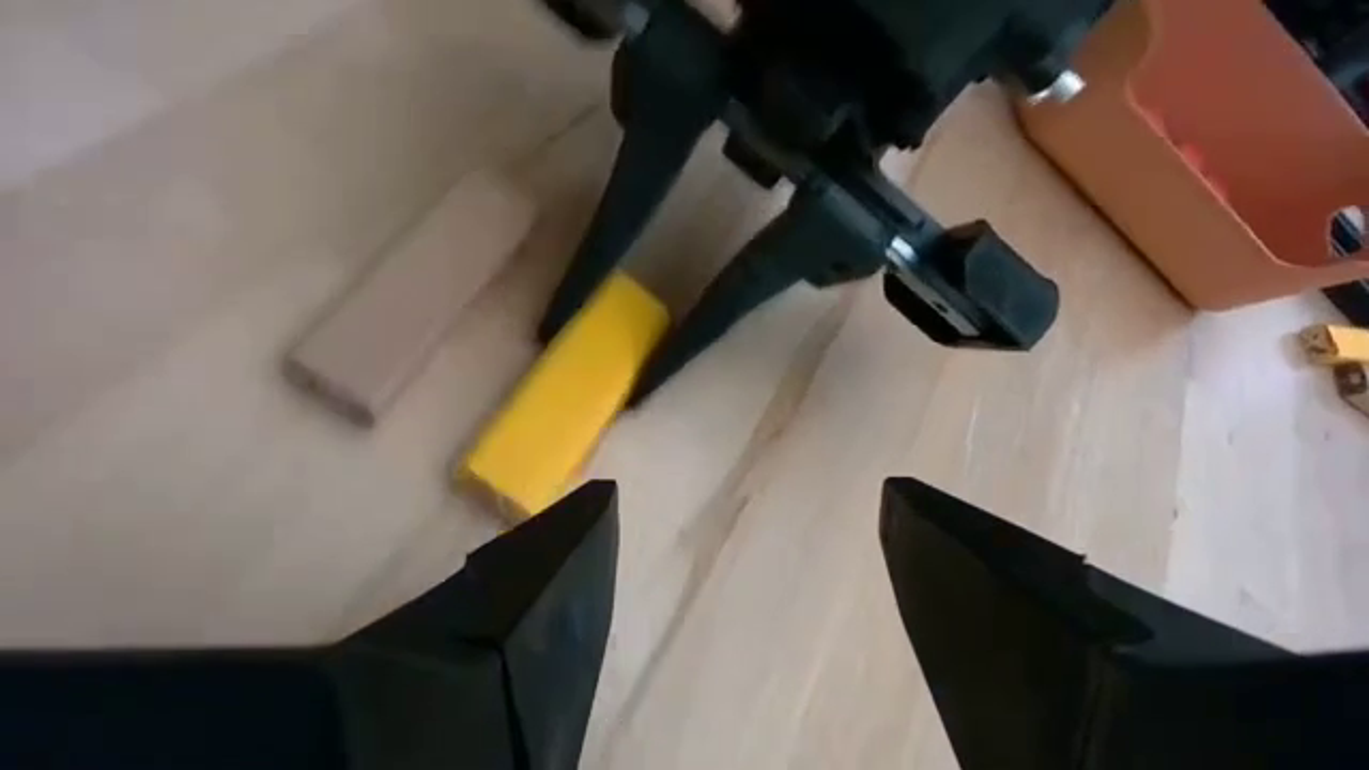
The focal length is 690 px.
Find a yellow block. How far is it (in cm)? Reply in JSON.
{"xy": [525, 460], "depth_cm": 17.0}
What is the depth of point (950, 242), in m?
0.182
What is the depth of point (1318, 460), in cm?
40.2
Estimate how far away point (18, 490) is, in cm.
13.4
